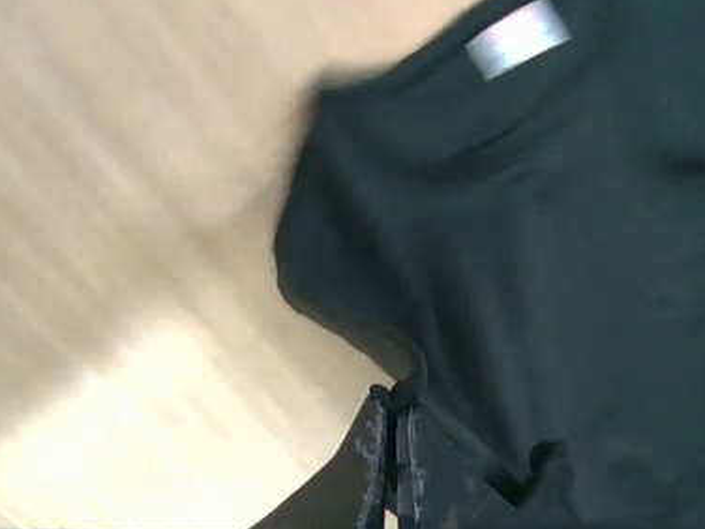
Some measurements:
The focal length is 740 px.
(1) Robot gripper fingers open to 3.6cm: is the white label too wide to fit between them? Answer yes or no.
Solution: no
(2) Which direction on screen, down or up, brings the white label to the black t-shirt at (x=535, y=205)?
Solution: down
